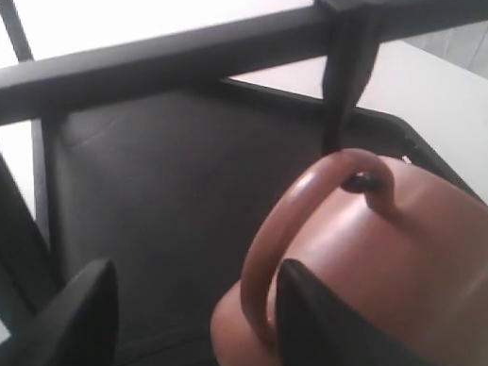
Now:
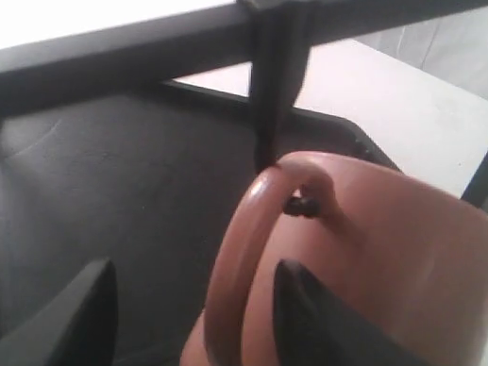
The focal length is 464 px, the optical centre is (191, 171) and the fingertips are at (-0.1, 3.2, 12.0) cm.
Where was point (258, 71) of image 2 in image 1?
[331, 64]
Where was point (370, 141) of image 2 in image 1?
[419, 138]
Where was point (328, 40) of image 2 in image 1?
[396, 38]
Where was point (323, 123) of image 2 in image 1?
[375, 120]
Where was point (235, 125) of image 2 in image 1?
[284, 120]
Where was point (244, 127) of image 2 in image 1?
[294, 123]
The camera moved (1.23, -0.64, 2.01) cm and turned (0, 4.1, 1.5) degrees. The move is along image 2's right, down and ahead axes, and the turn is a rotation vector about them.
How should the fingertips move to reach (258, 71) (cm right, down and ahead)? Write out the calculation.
Match in image 1: (331, 64)
Lens distortion: small
With the camera's turn undone = (331, 64) rotated by (0, -4.1, -1.5) degrees = (293, 63)
Shift in x = 293 - 258 = 35 px
Pixels from centre = 293 - 191 = 102 px
Depth = (focal length × move right - pixels from centre × move ahead) / shift = (464 × 1.23 - 102 × 2.01) / 35 = (570.72 - 205.02) / 35 = 365.7 / 35 = 10.4 cm
Right of the camera = (x - centre x) × depth / focal length = (258 - 191) × 10.4 / 464 = 1.5 cm
Down from the camera = (y - centre y) × depth / focal length = (71 - 171) × 10.4 / 464 = -2.2 cm
From the fingertips = (right, down, depth) - fingertips = (1.5, -2.2, 10.4) - (-0.1, 3.2, 12.0) = (1.6, -5.4, -1.6) cm
Would the fingertips close on that exact spot? no
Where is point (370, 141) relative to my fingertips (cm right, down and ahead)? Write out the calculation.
Match in image 1: (419, 138)
Lens distortion: small
With the camera's turn undone = (419, 138) rotated by (0, -4.1, -1.5) degrees = (378, 134)
Shift in x = 378 - 370 = 8 px, too small to triangulate
Estimated depth ≈ 27.9 cm
Right of the camera = (x - centre x) × depth / focal length = (370 - 191) × 27.9 / 464 = 10.8 cm
Down from the camera = (y - centre y) × depth / focal length = (141 - 171) × 27.9 / 464 = -1.8 cm
From the fingertips = (right, down, depth) - fingertips = (10.8, -1.8, 27.9) - (-0.1, 3.2, 12.0) = (10.9, -5.0, 15.9) cm
Would the fingertips close on that exact spot? no
